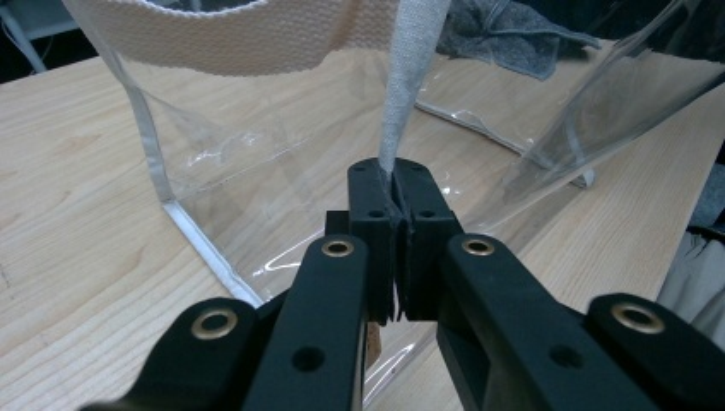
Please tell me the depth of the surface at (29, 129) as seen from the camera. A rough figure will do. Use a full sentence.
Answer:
The camera sees the surface at (29, 129) at a depth of 14 inches.
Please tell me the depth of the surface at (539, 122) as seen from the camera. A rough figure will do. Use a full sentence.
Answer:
The camera sees the surface at (539, 122) at a depth of 14 inches.
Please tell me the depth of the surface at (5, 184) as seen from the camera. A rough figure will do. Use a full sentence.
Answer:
The camera sees the surface at (5, 184) at a depth of 11 inches.
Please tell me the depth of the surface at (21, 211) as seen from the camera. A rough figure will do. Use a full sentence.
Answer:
The camera sees the surface at (21, 211) at a depth of 11 inches.
